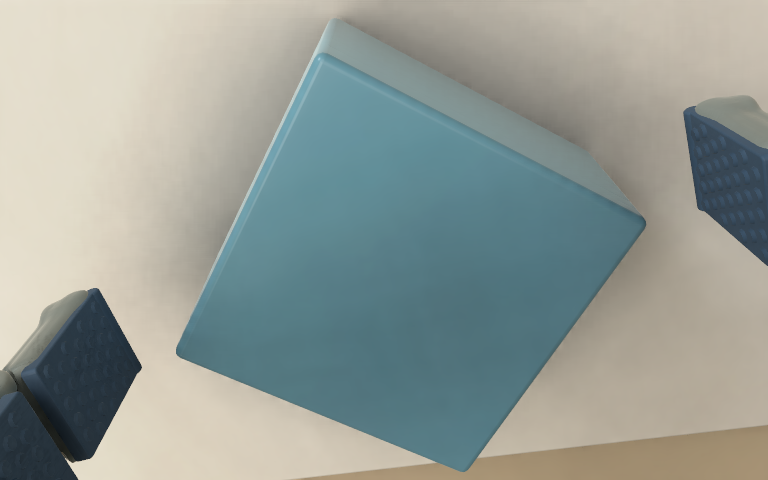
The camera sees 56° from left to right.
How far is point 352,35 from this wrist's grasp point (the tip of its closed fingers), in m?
0.052

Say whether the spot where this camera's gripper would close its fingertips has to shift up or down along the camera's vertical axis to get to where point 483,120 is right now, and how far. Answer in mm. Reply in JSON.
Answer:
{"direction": "up", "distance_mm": 28}

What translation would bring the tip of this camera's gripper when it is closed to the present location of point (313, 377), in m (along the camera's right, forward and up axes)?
(-0.019, 0.003, -0.031)

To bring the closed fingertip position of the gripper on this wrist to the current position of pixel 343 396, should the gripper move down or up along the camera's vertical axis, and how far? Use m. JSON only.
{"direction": "down", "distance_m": 0.036}

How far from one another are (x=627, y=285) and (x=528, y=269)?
7.3 cm

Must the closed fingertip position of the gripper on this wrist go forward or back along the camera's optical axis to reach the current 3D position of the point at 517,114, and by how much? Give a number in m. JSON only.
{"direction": "forward", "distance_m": 0.025}

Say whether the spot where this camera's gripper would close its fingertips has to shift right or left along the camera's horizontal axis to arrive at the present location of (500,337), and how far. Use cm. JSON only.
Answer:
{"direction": "right", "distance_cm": 2.5}

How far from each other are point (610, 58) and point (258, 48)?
9.2 centimetres

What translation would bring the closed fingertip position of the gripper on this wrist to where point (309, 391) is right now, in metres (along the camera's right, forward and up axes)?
(-0.020, 0.005, -0.035)

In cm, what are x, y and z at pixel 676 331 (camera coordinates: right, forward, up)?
(9.1, 22.8, -2.9)

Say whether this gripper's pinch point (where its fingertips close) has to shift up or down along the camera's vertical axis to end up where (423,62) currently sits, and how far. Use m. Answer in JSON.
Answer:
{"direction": "up", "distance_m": 0.048}

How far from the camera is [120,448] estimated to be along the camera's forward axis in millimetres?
245

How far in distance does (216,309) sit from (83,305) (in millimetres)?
30

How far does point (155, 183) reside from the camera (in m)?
0.206

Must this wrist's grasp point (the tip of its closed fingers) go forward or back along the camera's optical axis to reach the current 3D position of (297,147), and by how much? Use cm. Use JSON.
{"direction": "back", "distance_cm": 2.1}

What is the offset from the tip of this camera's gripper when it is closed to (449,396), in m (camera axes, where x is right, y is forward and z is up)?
(0.014, 0.006, -0.036)

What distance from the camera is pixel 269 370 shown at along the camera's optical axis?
17.3 centimetres

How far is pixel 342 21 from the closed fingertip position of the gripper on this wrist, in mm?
60

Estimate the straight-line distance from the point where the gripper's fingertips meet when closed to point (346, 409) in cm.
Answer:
4.2

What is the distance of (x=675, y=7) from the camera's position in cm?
18.7
